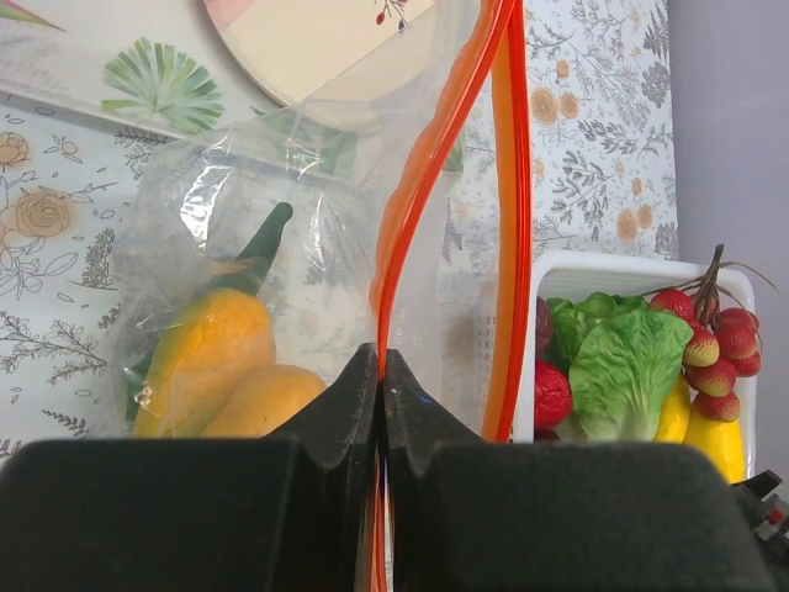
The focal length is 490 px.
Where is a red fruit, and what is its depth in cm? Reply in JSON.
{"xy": [551, 385], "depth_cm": 40.6}
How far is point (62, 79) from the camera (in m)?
0.285
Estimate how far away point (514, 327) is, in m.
0.149
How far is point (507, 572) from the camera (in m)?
0.028
